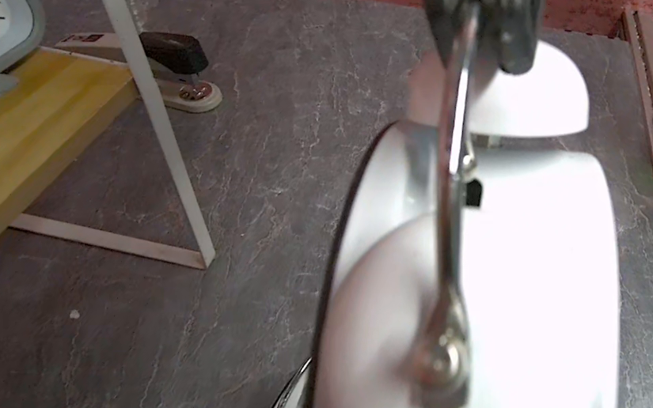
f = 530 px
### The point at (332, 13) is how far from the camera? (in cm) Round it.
67 cm.

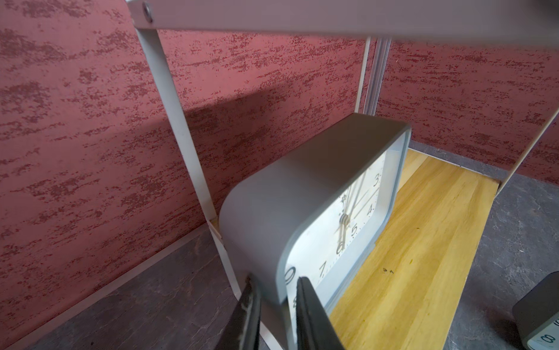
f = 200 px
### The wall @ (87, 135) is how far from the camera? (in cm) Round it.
26 cm.

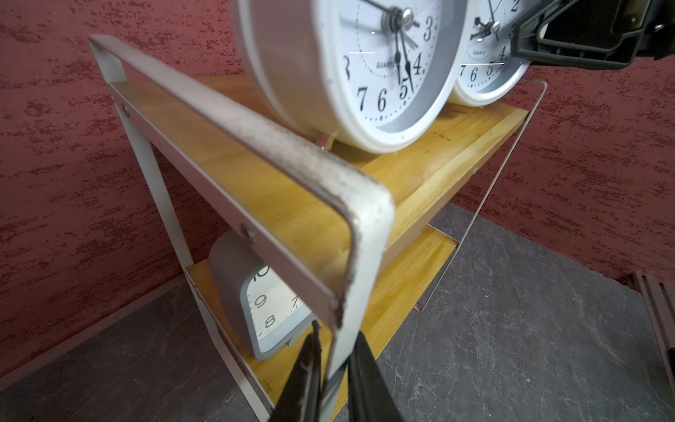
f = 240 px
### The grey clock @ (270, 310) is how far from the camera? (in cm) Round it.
18 cm.

